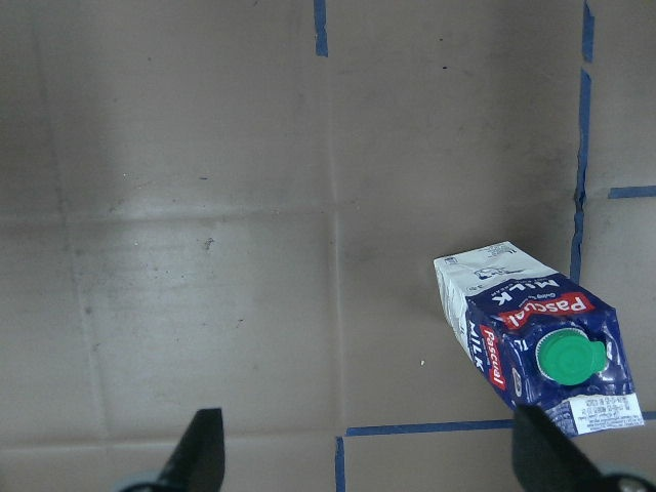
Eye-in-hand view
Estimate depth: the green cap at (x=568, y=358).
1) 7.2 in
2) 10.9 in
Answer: 2
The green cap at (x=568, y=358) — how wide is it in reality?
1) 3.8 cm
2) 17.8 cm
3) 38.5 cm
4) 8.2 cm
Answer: 1
